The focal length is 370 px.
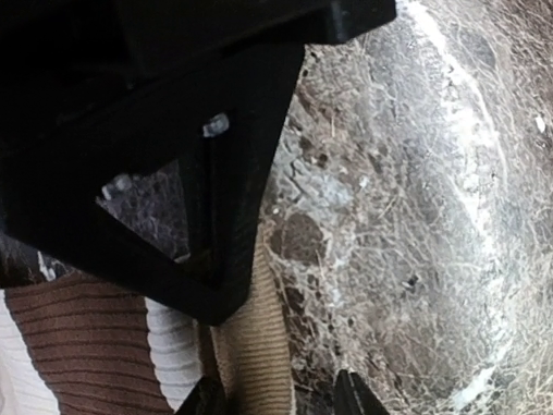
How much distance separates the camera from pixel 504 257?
0.336 feet

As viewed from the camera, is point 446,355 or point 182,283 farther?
point 446,355

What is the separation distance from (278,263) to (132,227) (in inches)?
2.08

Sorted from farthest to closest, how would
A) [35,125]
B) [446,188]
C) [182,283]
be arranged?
[446,188] → [182,283] → [35,125]

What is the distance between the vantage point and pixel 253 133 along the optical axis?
0.246 feet

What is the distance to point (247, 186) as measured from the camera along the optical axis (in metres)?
0.084

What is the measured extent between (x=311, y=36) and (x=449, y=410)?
12.2cm

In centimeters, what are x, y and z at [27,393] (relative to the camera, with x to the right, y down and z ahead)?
(-11.4, 8.7, 13.2)

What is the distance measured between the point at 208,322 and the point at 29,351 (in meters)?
0.096

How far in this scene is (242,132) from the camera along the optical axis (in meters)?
0.075

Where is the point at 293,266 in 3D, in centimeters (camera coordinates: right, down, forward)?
(0.5, 1.8, 11.5)

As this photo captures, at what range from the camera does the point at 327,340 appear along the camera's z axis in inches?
4.45

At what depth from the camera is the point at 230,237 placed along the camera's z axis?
9.2cm

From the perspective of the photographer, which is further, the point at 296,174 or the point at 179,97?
the point at 296,174

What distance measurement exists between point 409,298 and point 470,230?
2.8cm

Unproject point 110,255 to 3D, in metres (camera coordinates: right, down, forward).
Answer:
(-0.030, 0.009, 0.062)

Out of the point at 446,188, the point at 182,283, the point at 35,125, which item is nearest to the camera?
the point at 35,125

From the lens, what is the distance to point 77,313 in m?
0.123

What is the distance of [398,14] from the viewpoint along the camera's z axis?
0.106 meters

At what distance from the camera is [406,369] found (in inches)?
4.27

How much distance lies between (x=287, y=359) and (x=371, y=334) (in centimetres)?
2.7

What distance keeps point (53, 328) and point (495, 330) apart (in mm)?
161

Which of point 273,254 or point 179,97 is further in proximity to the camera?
point 273,254
